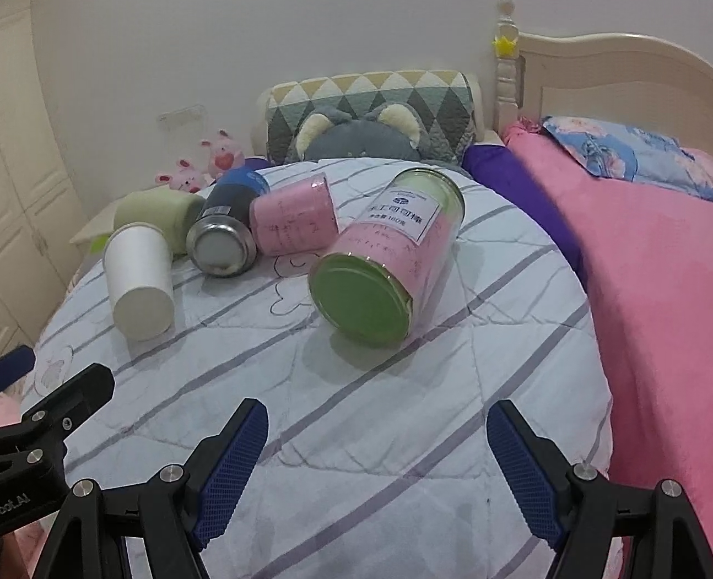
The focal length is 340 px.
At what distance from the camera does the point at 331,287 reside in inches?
7.20

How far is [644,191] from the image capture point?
2.072 ft

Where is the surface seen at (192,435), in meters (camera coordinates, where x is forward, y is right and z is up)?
(0.168, -0.097, -0.083)

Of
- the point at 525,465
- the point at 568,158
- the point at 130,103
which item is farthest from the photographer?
the point at 130,103

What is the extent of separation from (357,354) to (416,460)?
75 millimetres

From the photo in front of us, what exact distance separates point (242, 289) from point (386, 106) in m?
0.827

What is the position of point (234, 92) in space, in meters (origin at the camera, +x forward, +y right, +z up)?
(1.106, -0.481, 0.774)

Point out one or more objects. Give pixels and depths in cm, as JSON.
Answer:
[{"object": "green-lidded jar", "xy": [390, 255], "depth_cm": 17.2}]

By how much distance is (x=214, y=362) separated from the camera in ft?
0.692

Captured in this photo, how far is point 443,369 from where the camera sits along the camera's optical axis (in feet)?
0.591

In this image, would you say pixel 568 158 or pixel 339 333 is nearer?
pixel 339 333

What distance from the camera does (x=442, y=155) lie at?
3.051ft

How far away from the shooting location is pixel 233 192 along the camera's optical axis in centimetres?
28.7

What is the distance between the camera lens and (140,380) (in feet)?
0.669

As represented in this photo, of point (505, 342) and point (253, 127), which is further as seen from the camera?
point (253, 127)

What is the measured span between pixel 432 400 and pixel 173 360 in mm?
179

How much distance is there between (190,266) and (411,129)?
0.770 meters

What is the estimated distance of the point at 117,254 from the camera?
234 millimetres
